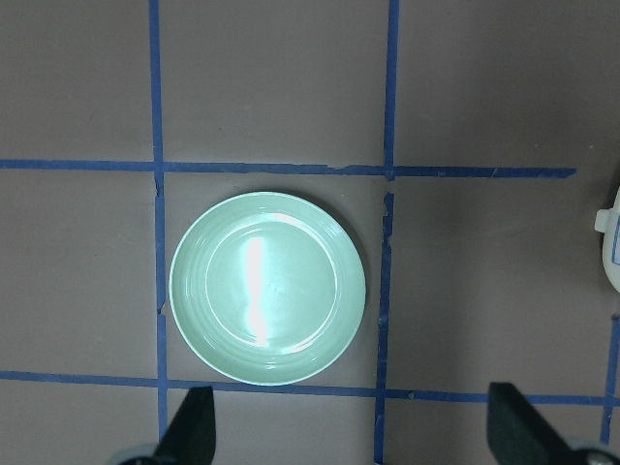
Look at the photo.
What's the camera's distance to the point at (357, 318)?
1: 0.82 meters 2: 0.16 meters 3: 0.47 meters 4: 0.27 meters
=> 3
Please determine how far apart the point at (104, 324) and the green plate at (266, 300) are.
1: 0.02 meters 2: 0.04 meters 3: 0.08 meters 4: 0.19 meters
=> 4
So how far away from us is the point at (565, 294) in this picture?
1: 0.47 meters 2: 0.29 meters 3: 0.18 meters 4: 0.75 meters
=> 1
How much distance lies between the point at (108, 45) and the point at (8, 161), point to point?
1: 0.12 meters 2: 0.24 meters 3: 0.17 meters 4: 0.35 meters
=> 3
The green plate at (266, 300) is how far from the camera?
1: 0.11 meters 2: 0.23 meters 3: 0.05 meters 4: 0.48 meters
=> 4
